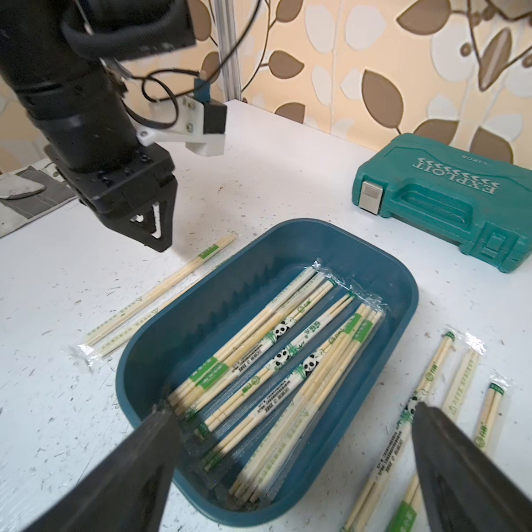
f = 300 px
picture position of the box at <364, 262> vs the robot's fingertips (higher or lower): higher
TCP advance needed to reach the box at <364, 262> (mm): 230
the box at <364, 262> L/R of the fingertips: right
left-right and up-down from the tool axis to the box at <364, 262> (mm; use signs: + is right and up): (81, -59)
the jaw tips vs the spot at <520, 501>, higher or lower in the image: higher
